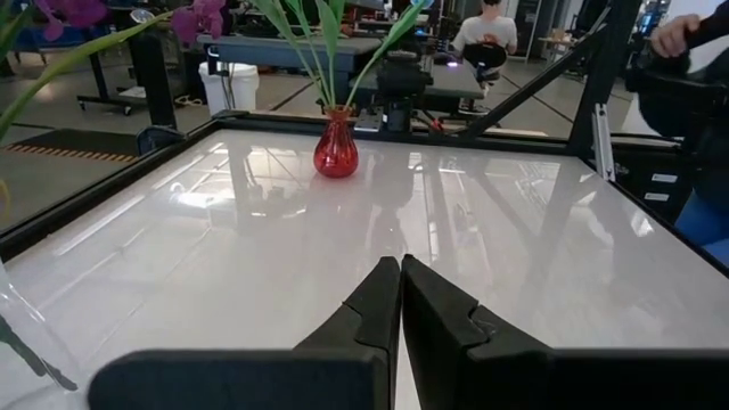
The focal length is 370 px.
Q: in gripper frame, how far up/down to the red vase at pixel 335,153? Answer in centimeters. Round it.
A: For the arm to point straight at the red vase at pixel 335,153, its up/down shift in the gripper frame is 5 centimeters down.
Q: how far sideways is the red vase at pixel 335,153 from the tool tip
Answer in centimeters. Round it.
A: The horizontal offset in the image from the tool tip to the red vase at pixel 335,153 is 6 centimeters left.
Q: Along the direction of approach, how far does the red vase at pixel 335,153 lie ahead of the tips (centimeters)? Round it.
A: Along where the gripper points, the separation between its tips and the red vase at pixel 335,153 is 44 centimeters.
